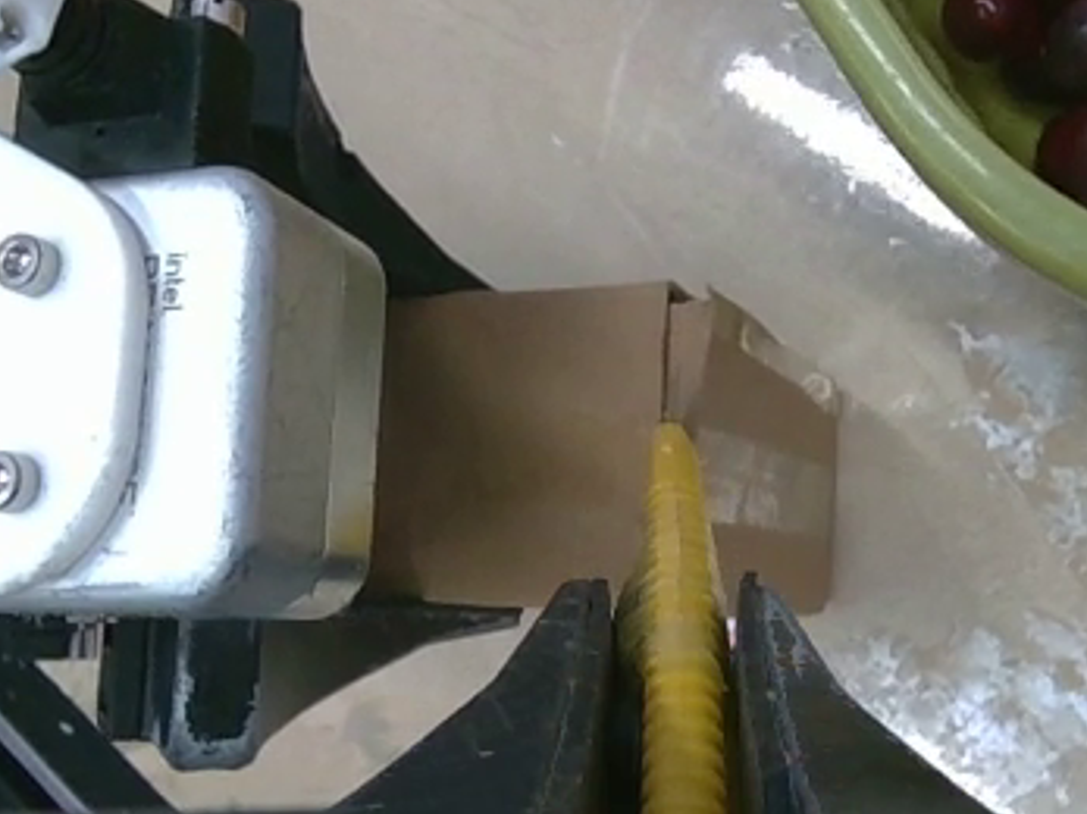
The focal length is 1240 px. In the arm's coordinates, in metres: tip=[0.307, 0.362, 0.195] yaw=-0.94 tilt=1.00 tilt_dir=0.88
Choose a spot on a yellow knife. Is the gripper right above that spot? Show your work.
Yellow knife: at (681, 633)
Spot straight below the gripper: (937, 580)
Error right in the picture ~ 0.010 m (measured parallel to the ground, though from here the point appears left of the landing spot)
Error up in the picture ~ -0.001 m
Picture right, in the arm's axes = (cos(yaw), sin(yaw)) = (cos(-0.94), sin(-0.94)) = (0.590, -0.808)
Picture up, in the arm's axes = (-sin(yaw), cos(yaw)) = (0.808, 0.590)
Move = error right * picture right + error up * picture up = 0.010 * (0.590, -0.808) + (-0.001) * (0.808, 0.590) = (0.005, -0.009) m
Goal = tip + move = (0.307, 0.362) + (0.005, -0.009) = (0.312, 0.353) m
Length of the move = sqrt(0.005**2 + (-0.009)**2) = 0.010 m
Lined up (within 0.02 m)? 0.010 < 0.02, so yes
